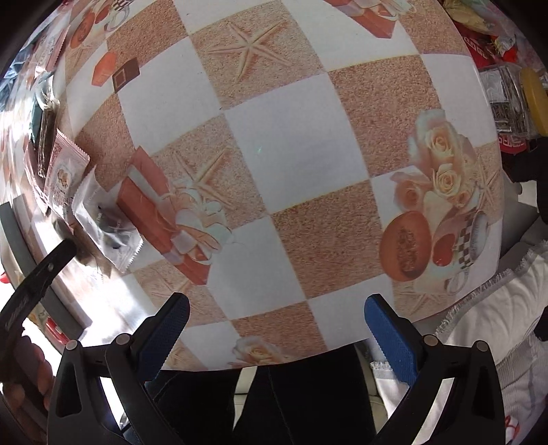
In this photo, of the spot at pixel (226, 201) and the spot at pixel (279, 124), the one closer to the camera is the spot at pixel (279, 124).
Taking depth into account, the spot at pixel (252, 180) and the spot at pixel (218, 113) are 5.0 cm apart.
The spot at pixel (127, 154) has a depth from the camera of 12.3 cm.
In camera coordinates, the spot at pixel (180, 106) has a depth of 11.1 cm.
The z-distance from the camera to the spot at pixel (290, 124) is 11.5 cm.
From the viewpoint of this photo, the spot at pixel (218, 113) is 11.3 cm away.
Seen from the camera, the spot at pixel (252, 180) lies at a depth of 13.1 cm.
